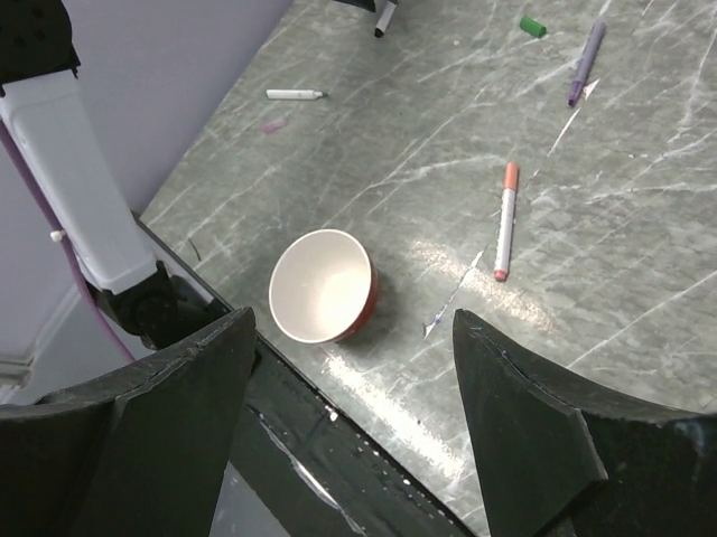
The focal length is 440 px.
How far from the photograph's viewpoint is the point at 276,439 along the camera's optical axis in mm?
463

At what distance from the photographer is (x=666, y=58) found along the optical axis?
0.426 meters

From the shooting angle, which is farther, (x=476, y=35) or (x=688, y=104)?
(x=476, y=35)

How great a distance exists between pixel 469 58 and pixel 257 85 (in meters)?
0.334

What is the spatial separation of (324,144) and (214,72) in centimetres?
27.6

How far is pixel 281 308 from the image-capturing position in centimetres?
45.6

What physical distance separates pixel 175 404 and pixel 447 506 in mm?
358

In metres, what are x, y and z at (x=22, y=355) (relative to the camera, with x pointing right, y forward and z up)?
(-0.545, 0.691, -0.141)

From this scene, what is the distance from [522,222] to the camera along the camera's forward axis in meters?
0.434

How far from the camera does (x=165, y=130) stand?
693 millimetres

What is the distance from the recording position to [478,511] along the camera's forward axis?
0.368 m

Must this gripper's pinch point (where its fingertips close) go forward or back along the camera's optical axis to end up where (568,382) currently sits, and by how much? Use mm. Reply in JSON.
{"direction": "back", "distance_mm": 65}

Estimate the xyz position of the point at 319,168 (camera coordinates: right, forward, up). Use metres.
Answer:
(-0.060, 0.568, 0.126)

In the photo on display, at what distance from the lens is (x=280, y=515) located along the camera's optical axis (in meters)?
0.435

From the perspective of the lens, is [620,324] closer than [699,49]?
Yes

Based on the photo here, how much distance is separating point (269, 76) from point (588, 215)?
0.507 meters

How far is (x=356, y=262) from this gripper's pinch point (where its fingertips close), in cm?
31.5

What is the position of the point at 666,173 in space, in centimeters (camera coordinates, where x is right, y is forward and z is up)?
(26.9, 39.2, 8.3)

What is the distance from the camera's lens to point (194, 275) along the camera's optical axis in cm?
60.2

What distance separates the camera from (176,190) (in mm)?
681

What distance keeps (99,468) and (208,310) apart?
51.2 cm

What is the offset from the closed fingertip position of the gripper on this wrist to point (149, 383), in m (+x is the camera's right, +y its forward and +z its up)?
(-0.037, -0.064, -0.004)

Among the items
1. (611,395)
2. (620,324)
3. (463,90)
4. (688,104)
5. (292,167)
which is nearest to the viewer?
(611,395)

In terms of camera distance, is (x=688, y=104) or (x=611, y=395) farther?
(x=688, y=104)

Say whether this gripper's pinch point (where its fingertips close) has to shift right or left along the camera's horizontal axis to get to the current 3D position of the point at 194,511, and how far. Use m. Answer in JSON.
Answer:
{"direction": "left", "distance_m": 0.034}

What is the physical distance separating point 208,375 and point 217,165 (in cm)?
60.6

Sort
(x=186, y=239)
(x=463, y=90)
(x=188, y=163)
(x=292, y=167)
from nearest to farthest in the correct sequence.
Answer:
(x=463, y=90) < (x=292, y=167) < (x=186, y=239) < (x=188, y=163)
